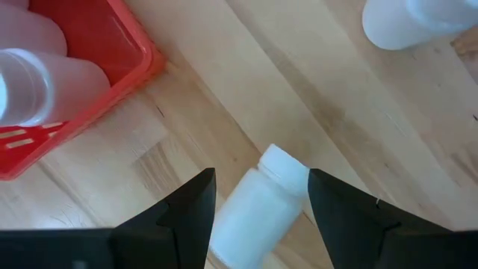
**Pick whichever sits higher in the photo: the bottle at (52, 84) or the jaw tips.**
The bottle at (52, 84).

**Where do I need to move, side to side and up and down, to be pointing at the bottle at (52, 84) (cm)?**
11.1cm left / 3.8cm up.

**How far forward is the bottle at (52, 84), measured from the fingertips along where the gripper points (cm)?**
Roughly 3.3cm.

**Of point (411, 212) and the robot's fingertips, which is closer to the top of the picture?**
The robot's fingertips.

